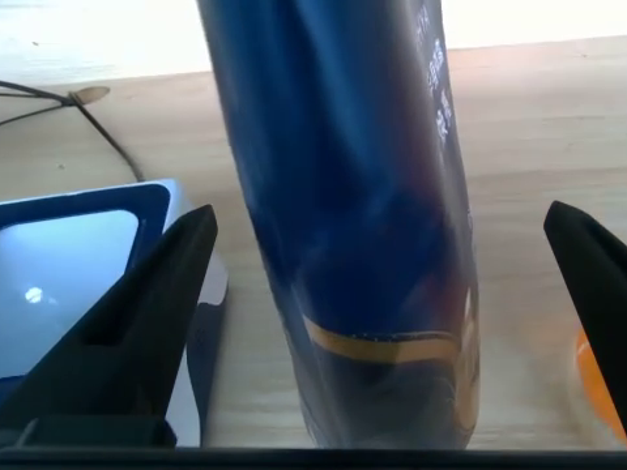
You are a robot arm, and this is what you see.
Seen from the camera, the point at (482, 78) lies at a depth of 33.5 cm.
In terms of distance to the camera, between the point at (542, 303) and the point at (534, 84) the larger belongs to the point at (534, 84).
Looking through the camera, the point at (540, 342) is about 17.1 cm away.
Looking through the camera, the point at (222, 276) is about 21.3 cm away.
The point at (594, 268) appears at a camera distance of 9.1 cm.
